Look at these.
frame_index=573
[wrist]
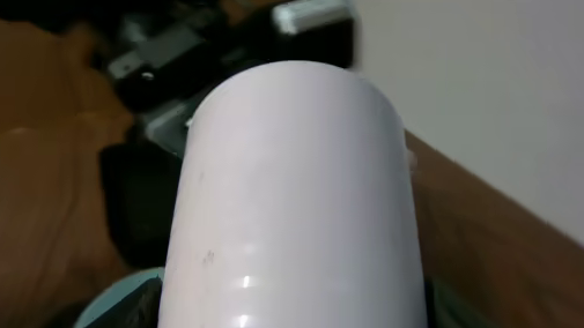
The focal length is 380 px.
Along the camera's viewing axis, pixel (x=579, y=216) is 44.6 cm out.
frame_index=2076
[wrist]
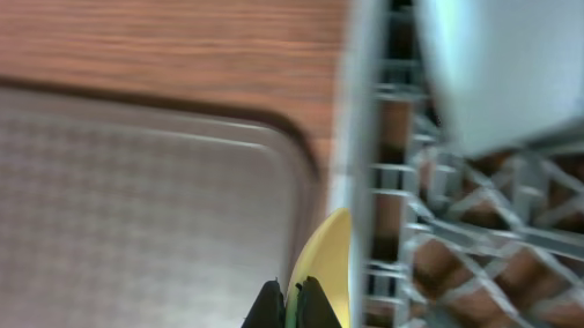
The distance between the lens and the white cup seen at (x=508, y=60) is 13.5 cm.
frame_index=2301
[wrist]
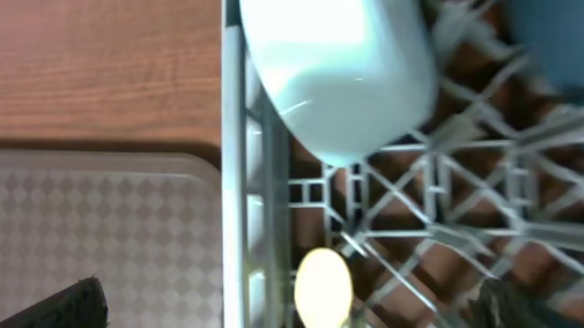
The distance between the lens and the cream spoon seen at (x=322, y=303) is 22.0 cm.
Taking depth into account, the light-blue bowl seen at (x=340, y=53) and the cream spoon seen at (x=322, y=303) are 14.5 cm apart.
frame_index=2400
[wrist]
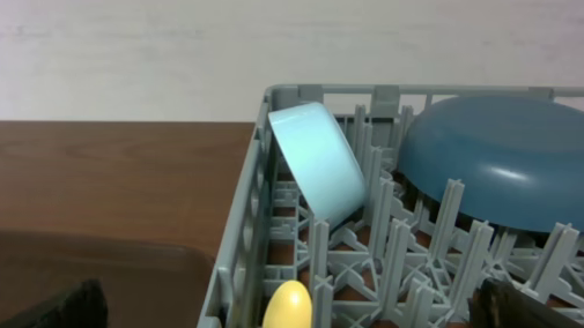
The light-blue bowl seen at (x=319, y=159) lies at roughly 28.8 cm from the camera.
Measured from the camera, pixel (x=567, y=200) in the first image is 45.7 cm away.
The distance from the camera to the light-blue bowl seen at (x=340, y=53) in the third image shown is 14.9 cm.
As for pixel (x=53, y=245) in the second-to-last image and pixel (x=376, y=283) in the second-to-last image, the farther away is pixel (x=53, y=245) in the second-to-last image.
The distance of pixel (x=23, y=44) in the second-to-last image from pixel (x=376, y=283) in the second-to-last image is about 35.3 cm.
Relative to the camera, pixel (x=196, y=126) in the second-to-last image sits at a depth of 28.8 cm.
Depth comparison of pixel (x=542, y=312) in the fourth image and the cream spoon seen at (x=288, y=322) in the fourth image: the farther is the cream spoon seen at (x=288, y=322) in the fourth image.
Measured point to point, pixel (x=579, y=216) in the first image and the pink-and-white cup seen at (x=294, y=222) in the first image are 50.5 cm apart.
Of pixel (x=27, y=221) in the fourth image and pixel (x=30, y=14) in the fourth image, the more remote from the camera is pixel (x=30, y=14) in the fourth image.
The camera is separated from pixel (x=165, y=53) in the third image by 29.9 cm.
